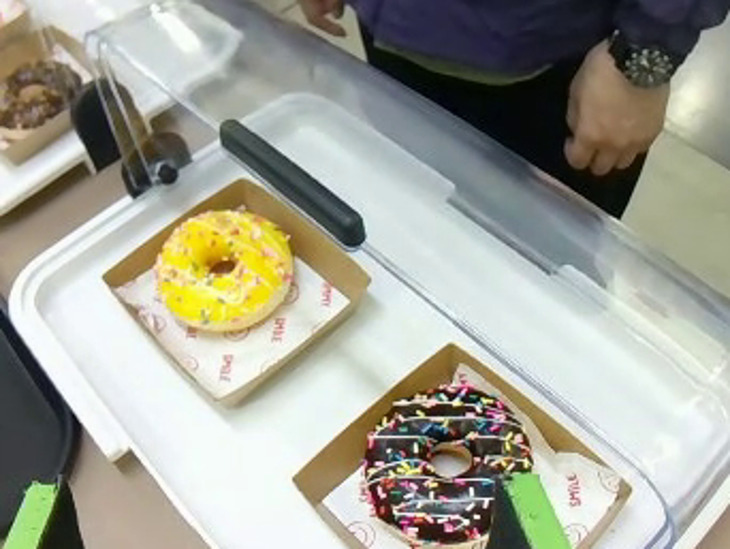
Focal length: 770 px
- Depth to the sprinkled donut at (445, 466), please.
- 0.420 m
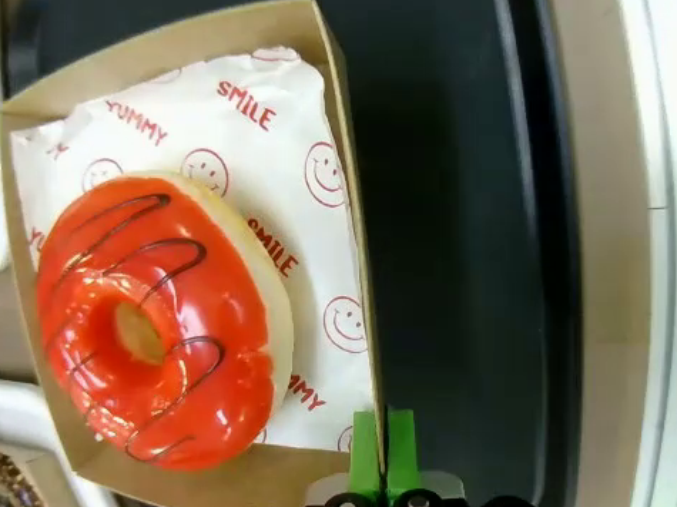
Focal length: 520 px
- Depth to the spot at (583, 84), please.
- 0.164 m
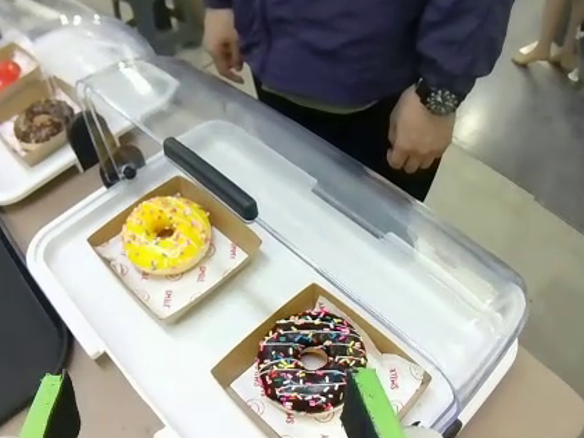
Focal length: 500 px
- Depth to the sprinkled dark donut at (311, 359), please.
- 0.419 m
